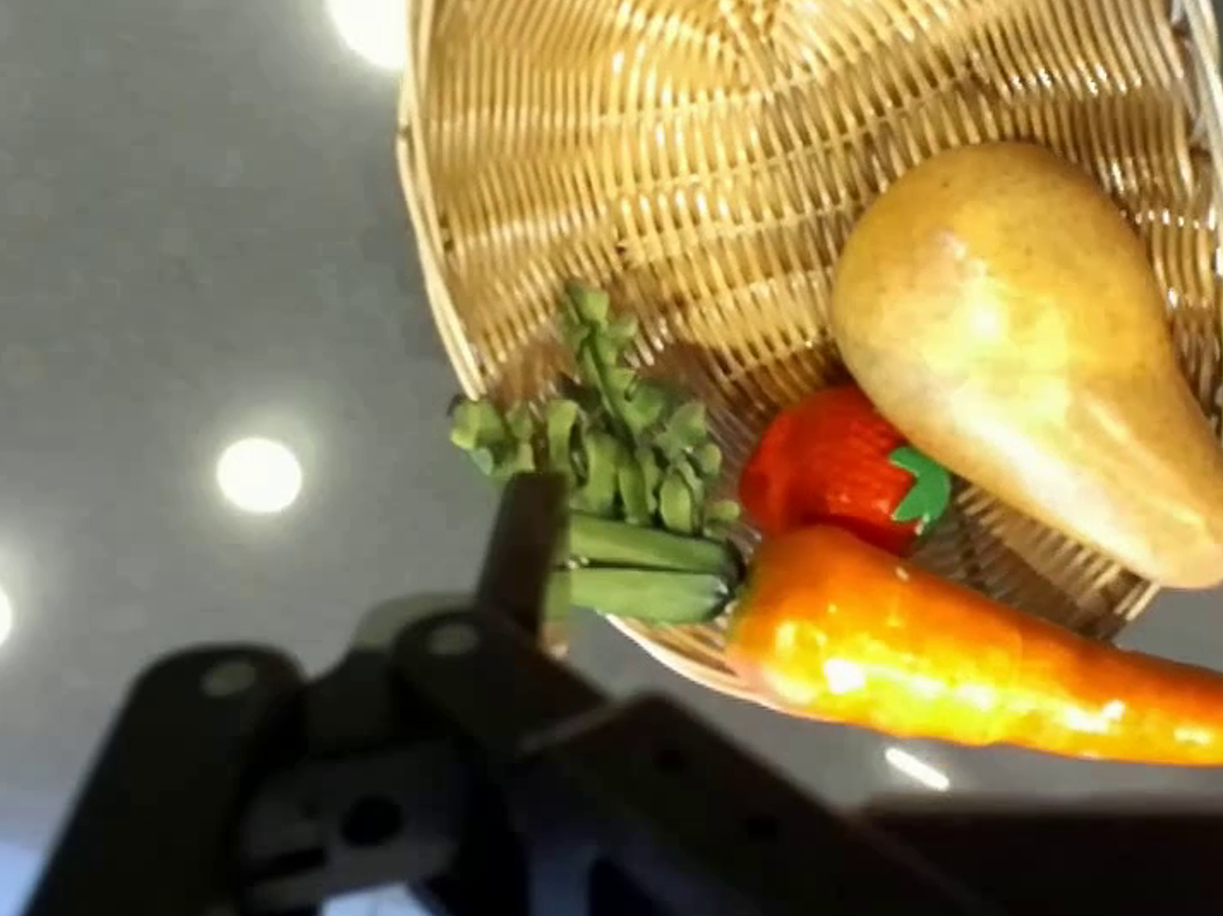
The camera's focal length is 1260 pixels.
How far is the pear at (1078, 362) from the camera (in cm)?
24.4
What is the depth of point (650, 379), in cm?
27.8
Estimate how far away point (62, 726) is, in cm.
38.2
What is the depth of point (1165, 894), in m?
0.087
